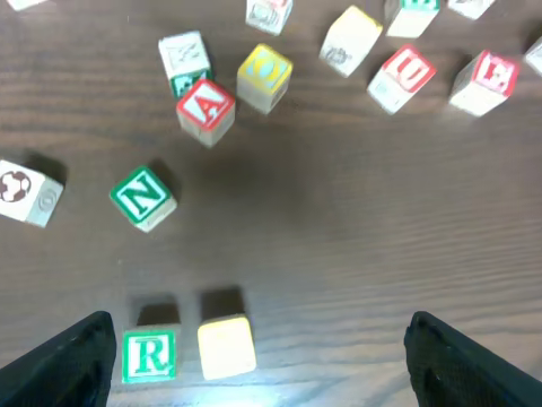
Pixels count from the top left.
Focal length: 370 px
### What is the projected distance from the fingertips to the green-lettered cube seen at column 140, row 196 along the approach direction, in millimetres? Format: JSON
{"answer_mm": 137}

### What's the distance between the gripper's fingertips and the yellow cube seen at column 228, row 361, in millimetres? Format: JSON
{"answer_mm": 131}

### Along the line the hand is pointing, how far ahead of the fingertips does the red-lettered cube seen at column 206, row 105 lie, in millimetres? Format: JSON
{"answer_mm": 178}

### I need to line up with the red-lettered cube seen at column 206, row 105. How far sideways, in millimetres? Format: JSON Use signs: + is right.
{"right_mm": -34}

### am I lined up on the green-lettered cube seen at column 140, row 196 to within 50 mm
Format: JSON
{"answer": false}

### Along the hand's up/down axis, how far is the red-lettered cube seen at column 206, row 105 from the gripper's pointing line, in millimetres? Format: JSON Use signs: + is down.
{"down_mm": -23}

